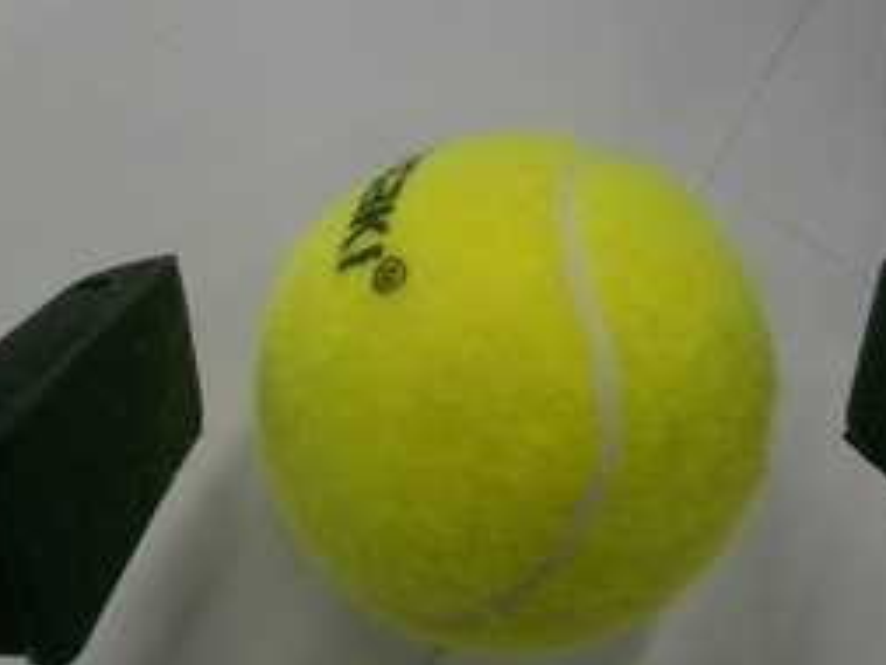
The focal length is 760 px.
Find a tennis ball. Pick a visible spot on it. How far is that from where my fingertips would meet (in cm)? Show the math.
Where the fingertips would meet: at (509, 327), depth ≈ 10.8 cm
Tennis ball: at (520, 362), depth ≈ 7.1 cm
Forward = object depth − fingertip depth = 7.1 − 10.8 = -3.7 cm
Right of the fingertips ≈ -0.1 cm
Down from the fingertips ≈ 0.5 cm
Straight-line distance = √(forward² + right² + down²) = √((-3.7)² + (-0.1)² + 0.5²) = 3.7 cm
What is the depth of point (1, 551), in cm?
6.4
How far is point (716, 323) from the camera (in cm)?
8.0
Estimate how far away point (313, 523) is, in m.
0.083
